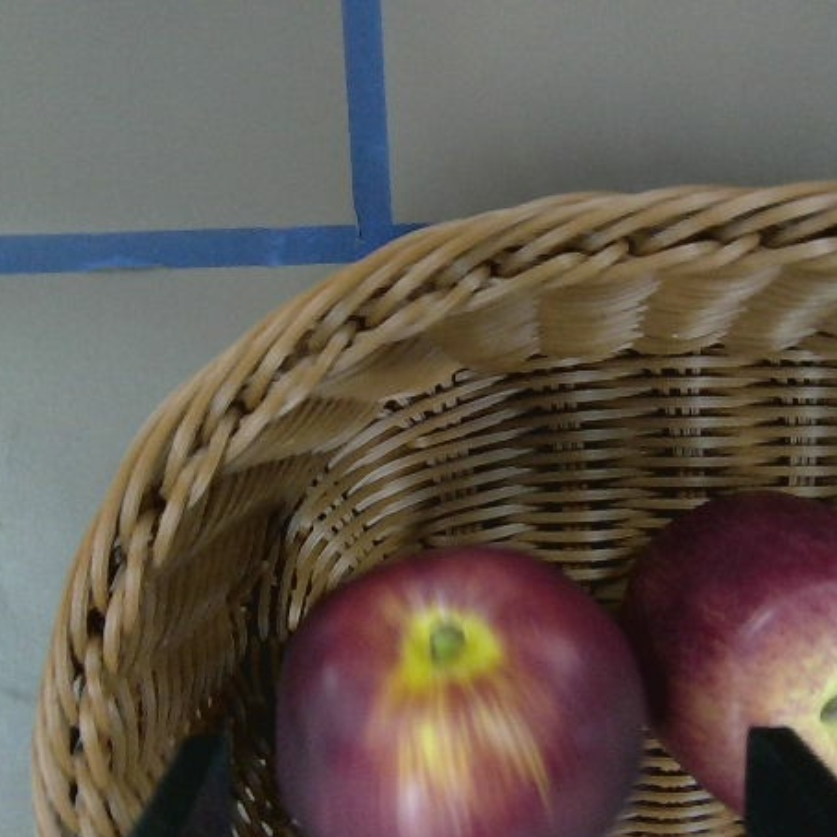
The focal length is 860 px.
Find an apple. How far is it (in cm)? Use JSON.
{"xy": [461, 692], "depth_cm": 16.7}
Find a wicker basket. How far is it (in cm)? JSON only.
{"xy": [539, 377], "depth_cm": 22.6}
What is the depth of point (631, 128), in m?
0.228
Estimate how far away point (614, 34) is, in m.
0.223
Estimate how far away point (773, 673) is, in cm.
18.0
